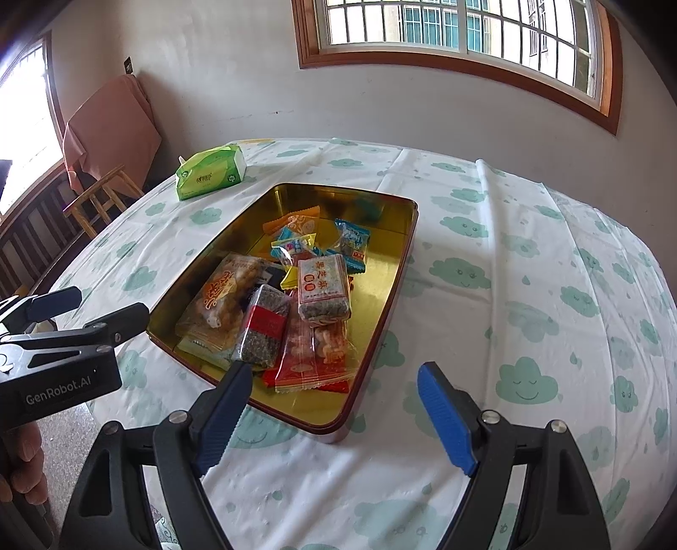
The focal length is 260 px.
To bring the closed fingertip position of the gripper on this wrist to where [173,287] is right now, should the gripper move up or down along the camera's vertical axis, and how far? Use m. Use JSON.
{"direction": "up", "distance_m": 0.041}

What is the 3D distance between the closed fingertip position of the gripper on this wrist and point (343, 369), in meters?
0.04

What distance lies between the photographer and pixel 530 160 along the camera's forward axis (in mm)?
798

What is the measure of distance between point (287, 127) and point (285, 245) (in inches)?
53.70

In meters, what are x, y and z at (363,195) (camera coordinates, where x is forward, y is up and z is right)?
(0.277, 0.109, 0.034)

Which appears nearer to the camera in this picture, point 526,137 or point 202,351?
point 202,351

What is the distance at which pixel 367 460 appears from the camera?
14.8 cm

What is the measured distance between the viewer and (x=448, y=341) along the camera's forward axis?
202 millimetres

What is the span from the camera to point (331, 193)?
291 mm

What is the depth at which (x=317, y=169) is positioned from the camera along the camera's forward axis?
1.459 ft

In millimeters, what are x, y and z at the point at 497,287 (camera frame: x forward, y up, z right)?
(233, 6, 171)

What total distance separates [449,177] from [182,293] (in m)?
0.45

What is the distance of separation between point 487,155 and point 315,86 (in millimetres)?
891

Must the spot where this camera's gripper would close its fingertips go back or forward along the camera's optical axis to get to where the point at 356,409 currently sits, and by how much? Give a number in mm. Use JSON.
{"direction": "forward", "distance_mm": 44}

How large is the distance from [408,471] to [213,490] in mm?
140

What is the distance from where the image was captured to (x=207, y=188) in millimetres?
424

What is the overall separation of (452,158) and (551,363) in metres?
0.47

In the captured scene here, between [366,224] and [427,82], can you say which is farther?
[427,82]

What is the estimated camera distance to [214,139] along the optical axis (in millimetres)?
1482

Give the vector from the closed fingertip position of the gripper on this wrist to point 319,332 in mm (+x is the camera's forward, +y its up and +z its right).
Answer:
(46, 9, -11)

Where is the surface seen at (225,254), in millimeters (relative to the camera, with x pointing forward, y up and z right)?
(254, 40, -113)

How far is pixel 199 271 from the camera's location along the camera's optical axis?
0.736ft

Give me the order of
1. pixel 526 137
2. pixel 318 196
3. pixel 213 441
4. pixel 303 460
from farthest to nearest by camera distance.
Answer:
pixel 526 137
pixel 318 196
pixel 303 460
pixel 213 441

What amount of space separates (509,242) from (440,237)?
4.02 inches

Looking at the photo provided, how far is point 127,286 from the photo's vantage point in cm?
28.5

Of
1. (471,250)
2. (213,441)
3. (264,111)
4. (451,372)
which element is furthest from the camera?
(264,111)

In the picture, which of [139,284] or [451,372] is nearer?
[451,372]
